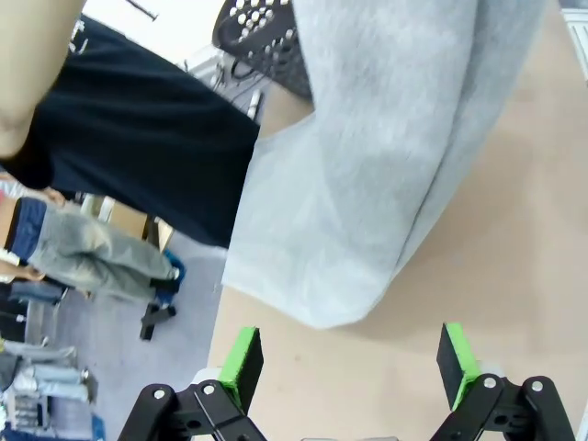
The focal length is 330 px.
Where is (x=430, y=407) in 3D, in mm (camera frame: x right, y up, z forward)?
(165, -219, 333)

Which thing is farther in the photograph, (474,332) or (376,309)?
(376,309)

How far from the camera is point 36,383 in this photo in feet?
6.716

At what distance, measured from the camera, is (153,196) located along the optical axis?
21.22 inches

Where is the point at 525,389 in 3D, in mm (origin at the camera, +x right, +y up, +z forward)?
(69, -49, 72)

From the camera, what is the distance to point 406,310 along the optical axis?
1.272 ft

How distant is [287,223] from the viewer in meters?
0.532

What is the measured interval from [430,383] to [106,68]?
67.7cm

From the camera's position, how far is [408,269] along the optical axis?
15.78 inches

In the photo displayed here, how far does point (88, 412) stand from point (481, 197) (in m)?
3.555

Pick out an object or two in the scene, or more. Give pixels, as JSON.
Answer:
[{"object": "pants", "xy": [386, 155]}]

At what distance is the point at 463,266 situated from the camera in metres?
0.360

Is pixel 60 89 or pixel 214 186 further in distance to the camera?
pixel 214 186

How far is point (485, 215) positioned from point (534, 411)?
345mm

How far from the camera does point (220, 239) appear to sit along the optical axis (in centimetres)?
67.4

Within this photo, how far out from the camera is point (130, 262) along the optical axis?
186.6 centimetres

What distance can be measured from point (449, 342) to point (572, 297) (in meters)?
0.308

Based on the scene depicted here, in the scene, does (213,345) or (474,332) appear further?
(213,345)
